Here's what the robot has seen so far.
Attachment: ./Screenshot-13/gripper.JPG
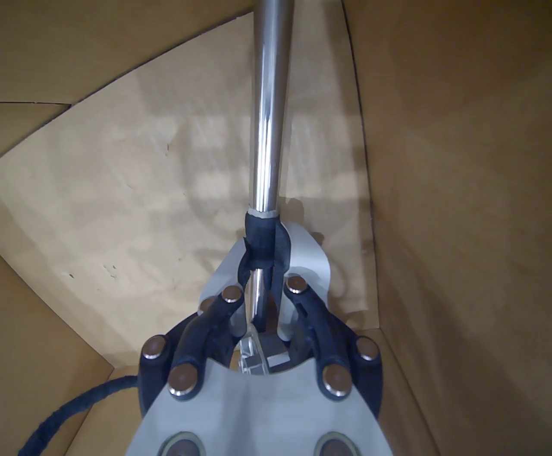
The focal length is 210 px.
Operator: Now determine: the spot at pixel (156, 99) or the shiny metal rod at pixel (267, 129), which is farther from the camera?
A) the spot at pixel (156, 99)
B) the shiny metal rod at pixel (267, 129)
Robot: A
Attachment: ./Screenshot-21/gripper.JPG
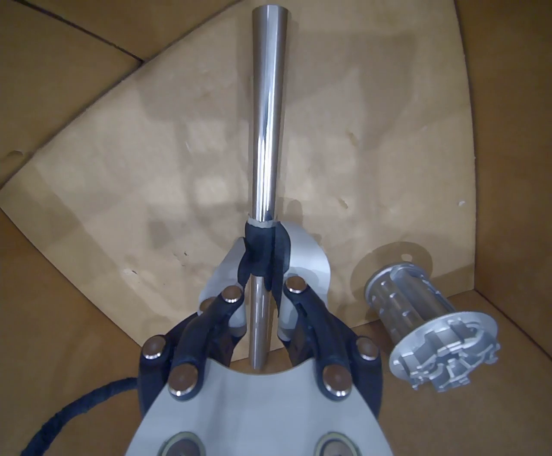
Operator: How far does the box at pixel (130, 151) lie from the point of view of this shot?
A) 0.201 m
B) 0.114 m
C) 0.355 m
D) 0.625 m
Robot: B
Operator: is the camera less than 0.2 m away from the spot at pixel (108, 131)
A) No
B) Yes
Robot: B
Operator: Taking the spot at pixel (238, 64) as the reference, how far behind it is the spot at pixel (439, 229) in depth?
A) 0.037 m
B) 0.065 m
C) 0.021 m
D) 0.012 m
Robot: A
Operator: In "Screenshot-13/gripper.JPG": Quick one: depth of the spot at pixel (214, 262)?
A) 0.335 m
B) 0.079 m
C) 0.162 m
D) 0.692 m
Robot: C
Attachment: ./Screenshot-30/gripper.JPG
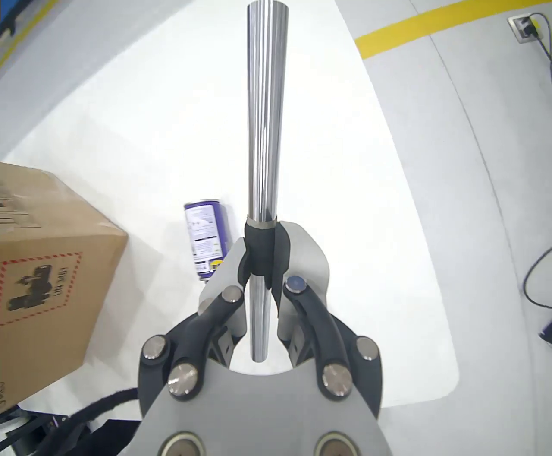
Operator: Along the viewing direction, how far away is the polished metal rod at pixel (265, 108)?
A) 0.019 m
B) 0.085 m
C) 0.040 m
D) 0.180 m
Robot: B
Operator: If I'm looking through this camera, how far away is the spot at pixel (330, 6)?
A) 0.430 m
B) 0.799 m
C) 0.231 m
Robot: C
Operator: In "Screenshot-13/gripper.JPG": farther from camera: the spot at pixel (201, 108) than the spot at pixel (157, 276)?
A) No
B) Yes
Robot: A
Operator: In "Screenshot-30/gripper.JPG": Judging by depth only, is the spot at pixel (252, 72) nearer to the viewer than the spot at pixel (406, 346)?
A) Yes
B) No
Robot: A
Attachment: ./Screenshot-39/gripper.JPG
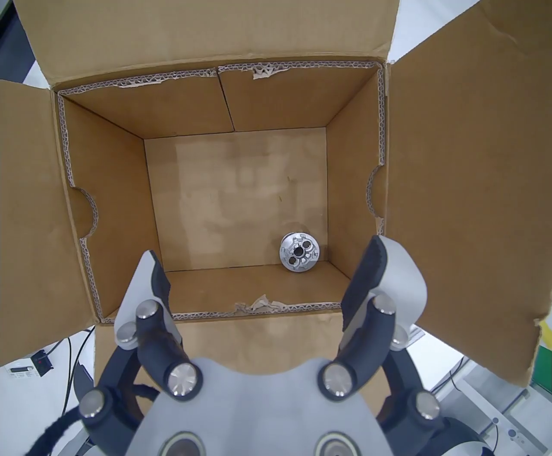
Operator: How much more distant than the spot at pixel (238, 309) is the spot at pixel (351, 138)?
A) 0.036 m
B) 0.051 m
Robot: A
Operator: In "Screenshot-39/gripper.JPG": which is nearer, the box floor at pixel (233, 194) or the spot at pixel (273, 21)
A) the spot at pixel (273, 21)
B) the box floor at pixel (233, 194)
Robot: A
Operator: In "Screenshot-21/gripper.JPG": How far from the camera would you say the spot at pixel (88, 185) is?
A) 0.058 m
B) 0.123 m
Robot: B
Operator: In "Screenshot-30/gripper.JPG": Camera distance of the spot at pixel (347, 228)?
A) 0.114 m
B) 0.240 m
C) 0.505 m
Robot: B
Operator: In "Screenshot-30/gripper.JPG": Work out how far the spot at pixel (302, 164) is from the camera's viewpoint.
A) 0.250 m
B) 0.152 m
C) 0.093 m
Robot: A
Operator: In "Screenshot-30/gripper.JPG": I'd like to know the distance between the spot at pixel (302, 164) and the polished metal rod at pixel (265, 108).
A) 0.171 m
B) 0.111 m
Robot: A
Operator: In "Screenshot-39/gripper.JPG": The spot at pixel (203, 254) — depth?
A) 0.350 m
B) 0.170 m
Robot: A
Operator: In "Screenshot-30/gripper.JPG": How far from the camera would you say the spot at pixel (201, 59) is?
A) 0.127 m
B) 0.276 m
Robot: B
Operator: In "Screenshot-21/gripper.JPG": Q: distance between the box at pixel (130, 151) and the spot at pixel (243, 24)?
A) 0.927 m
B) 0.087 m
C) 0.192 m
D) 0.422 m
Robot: B
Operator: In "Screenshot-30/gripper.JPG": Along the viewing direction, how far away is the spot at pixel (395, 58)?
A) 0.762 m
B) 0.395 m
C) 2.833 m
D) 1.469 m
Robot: A
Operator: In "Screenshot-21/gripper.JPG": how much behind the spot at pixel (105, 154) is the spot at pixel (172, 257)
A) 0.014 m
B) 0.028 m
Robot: B
